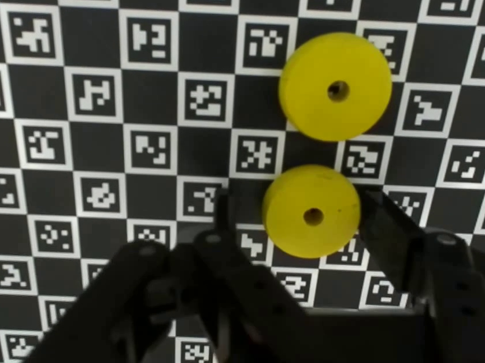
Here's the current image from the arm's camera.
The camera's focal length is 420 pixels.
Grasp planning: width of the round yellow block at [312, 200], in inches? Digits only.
1.4

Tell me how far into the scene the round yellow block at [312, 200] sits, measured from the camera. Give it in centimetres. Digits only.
15.5

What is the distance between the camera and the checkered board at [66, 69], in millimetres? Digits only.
149

